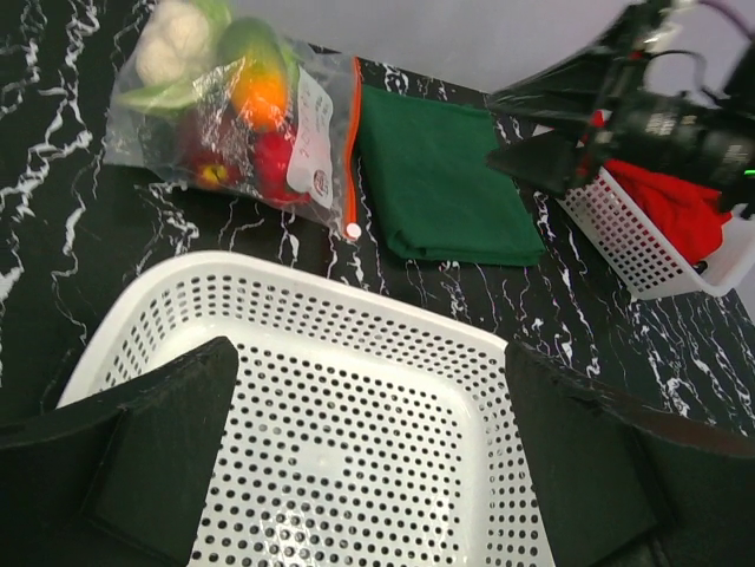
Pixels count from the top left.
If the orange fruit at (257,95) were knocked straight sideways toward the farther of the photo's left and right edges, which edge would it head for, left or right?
right
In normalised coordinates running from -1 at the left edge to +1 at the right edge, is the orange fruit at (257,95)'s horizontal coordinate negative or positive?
negative
